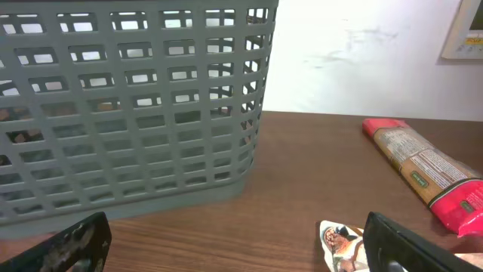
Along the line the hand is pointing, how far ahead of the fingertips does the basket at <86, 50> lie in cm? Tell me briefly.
12.9 cm along the approach axis.

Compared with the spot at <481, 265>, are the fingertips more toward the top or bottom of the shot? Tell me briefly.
The fingertips are closer to the top edge than the spot at <481, 265>.

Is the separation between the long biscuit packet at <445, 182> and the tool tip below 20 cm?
no

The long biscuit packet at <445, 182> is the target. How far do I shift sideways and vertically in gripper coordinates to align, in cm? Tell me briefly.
Go 27.3 cm to the right and 12.0 cm down.

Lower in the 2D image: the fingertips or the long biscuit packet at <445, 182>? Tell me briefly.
In the 2D image, the fingertips appear lower than the long biscuit packet at <445, 182>.

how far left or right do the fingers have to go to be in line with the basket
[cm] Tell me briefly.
It comes to 12.1 cm to the left.

